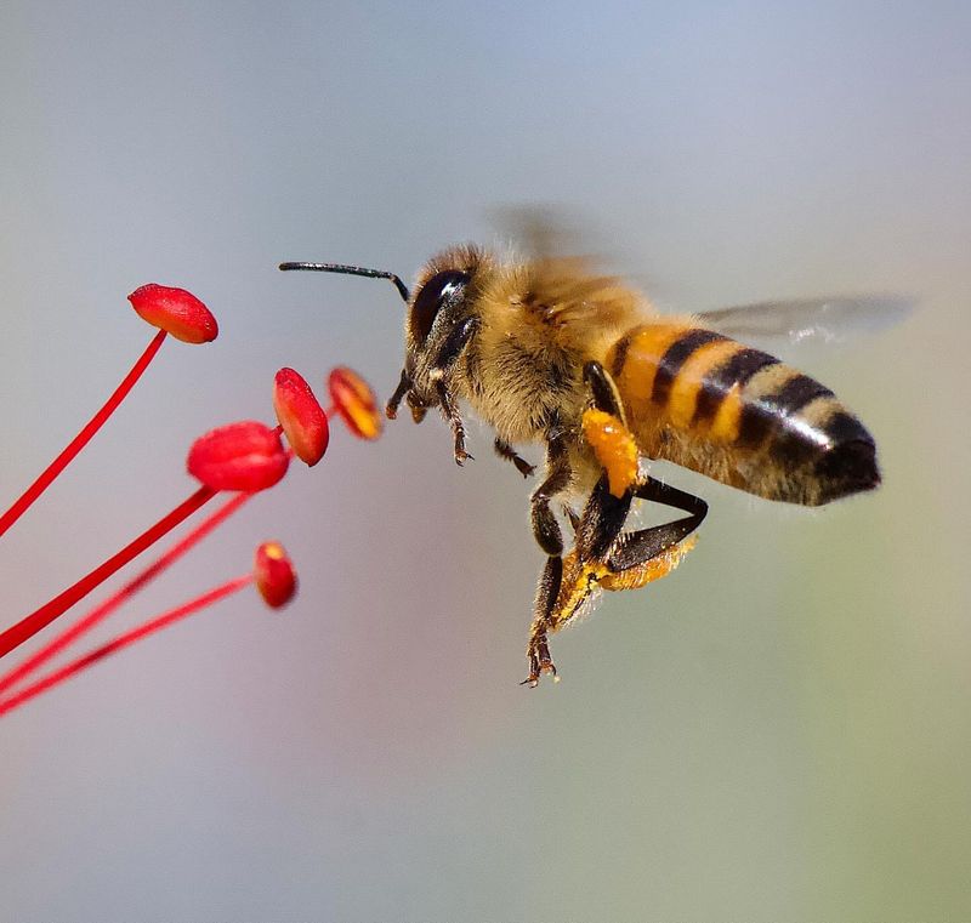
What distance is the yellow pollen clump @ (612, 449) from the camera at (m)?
Approx. 0.050 m.
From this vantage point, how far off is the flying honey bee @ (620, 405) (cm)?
Approx. 5.0 cm.
